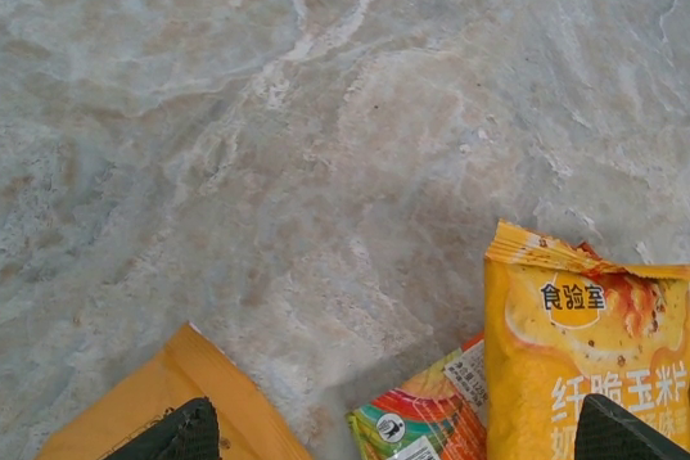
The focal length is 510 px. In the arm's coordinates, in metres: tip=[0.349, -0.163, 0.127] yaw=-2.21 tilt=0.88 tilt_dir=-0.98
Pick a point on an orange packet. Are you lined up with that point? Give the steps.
Orange packet: pixel (238, 454)
Spot straight below the gripper: (291, 424)
Offset right in the image ≈ -0.019 m
Offset up in the image ≈ -0.009 m
Image right, in the arm's axes = (cos(yaw), sin(yaw)) = (cos(-2.21), sin(-2.21)) = (-0.597, -0.803)
Image up, in the arm's axes = (-sin(yaw), cos(yaw)) = (0.803, -0.597)
Move = offset right × image right + offset up × image up = -0.019 × (-0.597, -0.803) + (-0.009) × (0.803, -0.597) = (0.004, 0.021) m
Goal = tip + move = (0.349, -0.163) + (0.004, 0.021) = (0.353, -0.142) m
Distance to move = √(0.004² + 0.021²) = 0.021 m
Lined up (within 0.02 m)? 0.021 ≥ 0.02, so no
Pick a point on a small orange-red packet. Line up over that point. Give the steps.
Small orange-red packet: pixel (431, 454)
Spot straight below the gripper: (291, 424)
Offset right in the image ≈ 0.051 m
Offset up in the image ≈ -0.010 m
Image right, in the arm's axes = (cos(yaw), sin(yaw)) = (cos(-2.21), sin(-2.21)) = (-0.597, -0.803)
Image up, in the arm's axes = (-sin(yaw), cos(yaw)) = (0.803, -0.597)
Move = offset right × image right + offset up × image up = 0.051 × (-0.597, -0.803) + (-0.010) × (0.803, -0.597) = (-0.038, -0.035) m
Goal = tip + move = (0.349, -0.163) + (-0.038, -0.035) = (0.311, -0.198) m
Distance to move = √((-0.038)² + (-0.035)²) = 0.052 m
Already lined up (within 0.02 m)? 0.052 ≥ 0.02, so no
